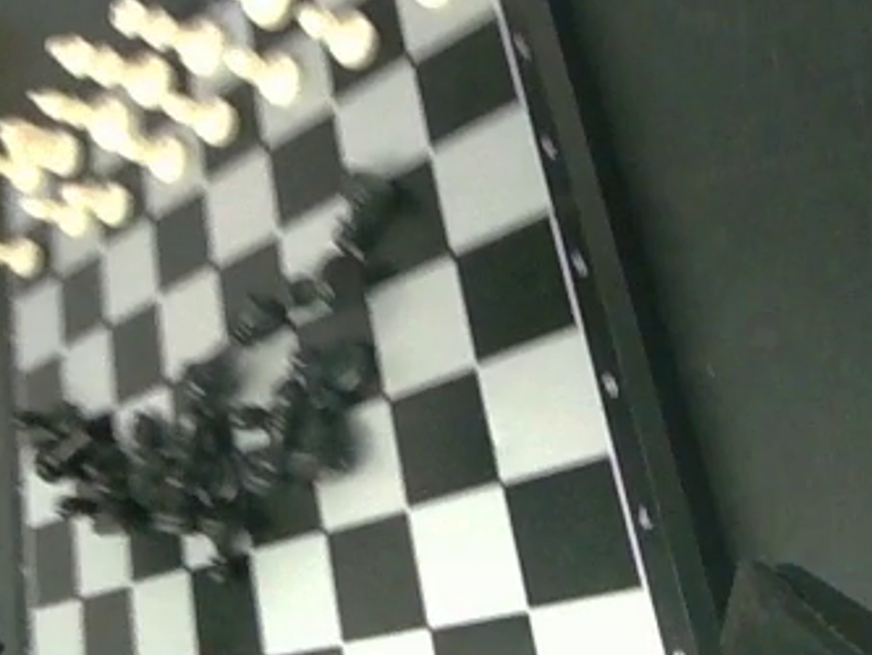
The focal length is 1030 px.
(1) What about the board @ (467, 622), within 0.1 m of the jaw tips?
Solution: No
